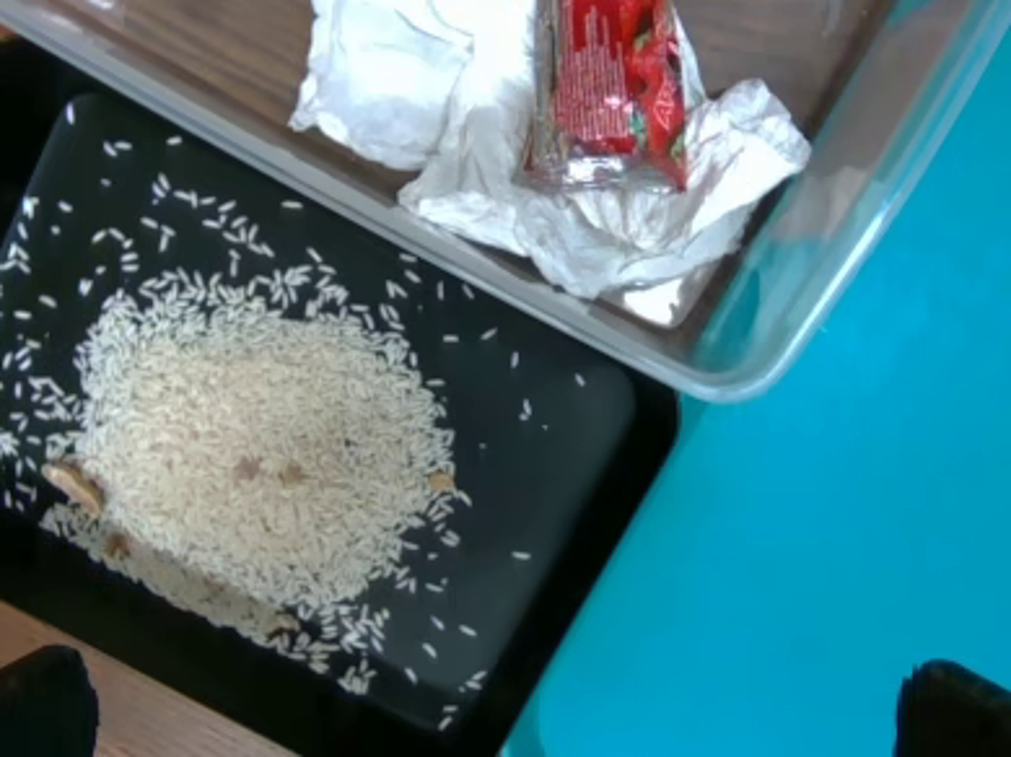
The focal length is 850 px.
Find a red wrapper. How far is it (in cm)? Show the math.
Position in the image: (607, 58)
Endpoints: (537, 59), (680, 59)
Apparent span = 680 - 537 = 143 px
True span: about 4.6 cm
Depth = focal length * true span / apparent span = 850 * 4.6 / 143 = 27.3 cm
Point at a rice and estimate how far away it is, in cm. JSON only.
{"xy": [255, 447], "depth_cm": 32.7}
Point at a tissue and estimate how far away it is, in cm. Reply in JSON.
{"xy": [444, 84], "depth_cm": 30.2}
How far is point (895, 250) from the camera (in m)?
0.312
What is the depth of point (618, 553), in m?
0.330
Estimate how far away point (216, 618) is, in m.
0.337
